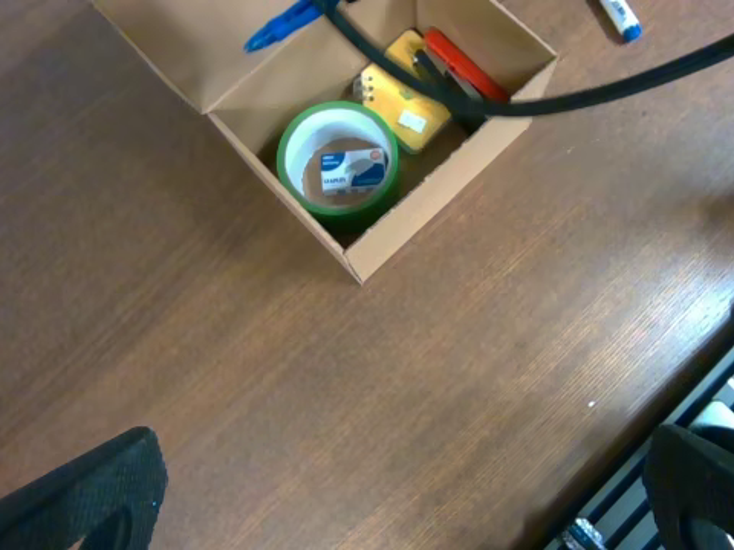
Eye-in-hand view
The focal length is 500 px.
How far from the camera would you say the surface at (196, 51) is? I need it in centimeters. A rough figure will do.
=> It's 34 centimetres away.
Can you tell how far the surface at (711, 119) is from the camera? I need it in centimeters. A rough figure will do.
=> The camera is 39 centimetres from the surface at (711, 119).
Can you measure the surface at (92, 152) to the surface at (113, 416)? I need it in centimeters. A rough figure will do.
=> Around 22 centimetres, point to point.
